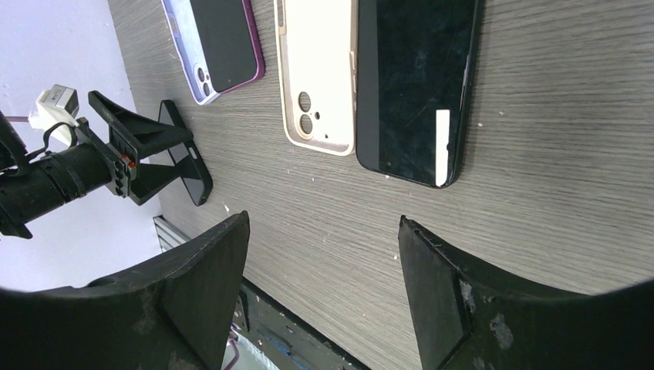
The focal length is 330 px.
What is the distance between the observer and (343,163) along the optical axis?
252mm

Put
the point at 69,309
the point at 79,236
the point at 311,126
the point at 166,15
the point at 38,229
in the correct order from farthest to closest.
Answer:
the point at 79,236 → the point at 38,229 → the point at 166,15 → the point at 311,126 → the point at 69,309

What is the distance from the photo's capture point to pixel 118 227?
71.7cm

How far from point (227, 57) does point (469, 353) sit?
0.996 ft

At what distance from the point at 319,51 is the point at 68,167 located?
12.97 inches

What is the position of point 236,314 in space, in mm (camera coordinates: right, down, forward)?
(-141, 195, 506)

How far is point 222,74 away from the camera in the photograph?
31.3 cm

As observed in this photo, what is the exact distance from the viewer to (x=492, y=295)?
0.064m

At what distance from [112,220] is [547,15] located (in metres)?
0.808

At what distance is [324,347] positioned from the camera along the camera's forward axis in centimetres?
35.2

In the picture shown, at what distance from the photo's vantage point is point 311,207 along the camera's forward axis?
0.984ft

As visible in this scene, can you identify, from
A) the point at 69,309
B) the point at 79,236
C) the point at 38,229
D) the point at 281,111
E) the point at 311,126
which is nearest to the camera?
the point at 69,309

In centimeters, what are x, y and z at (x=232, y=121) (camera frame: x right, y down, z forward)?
(-10.5, -7.0, 36.1)

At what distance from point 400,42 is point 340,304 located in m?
0.230

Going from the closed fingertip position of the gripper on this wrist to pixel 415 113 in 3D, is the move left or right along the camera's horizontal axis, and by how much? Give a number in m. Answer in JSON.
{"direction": "right", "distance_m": 0.052}

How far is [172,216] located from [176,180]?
0.372ft

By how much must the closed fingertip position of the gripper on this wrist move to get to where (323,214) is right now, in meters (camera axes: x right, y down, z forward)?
(-0.002, 0.008, 0.139)

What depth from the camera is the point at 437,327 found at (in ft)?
0.312

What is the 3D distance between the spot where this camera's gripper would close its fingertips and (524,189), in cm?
10.2

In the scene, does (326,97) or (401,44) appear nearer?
(401,44)

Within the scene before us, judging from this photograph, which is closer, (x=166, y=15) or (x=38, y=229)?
(x=166, y=15)

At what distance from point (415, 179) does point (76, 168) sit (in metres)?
0.386

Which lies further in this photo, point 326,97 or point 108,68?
point 108,68

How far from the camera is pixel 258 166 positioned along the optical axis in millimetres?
347

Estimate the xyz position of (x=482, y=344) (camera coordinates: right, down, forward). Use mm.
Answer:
(32, 33, 69)

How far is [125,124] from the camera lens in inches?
15.75

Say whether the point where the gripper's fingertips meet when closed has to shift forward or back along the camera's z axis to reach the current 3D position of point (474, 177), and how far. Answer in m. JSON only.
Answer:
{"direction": "forward", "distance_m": 0.031}
